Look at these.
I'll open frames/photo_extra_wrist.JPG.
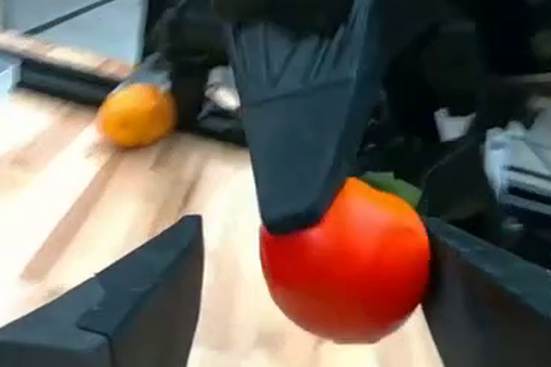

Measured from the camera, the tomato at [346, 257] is 8.7 cm away.
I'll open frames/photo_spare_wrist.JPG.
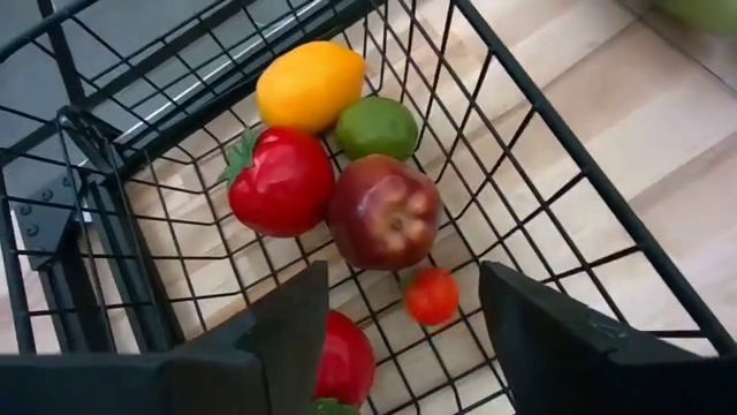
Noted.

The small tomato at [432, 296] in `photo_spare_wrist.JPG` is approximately 3.2 cm in width.
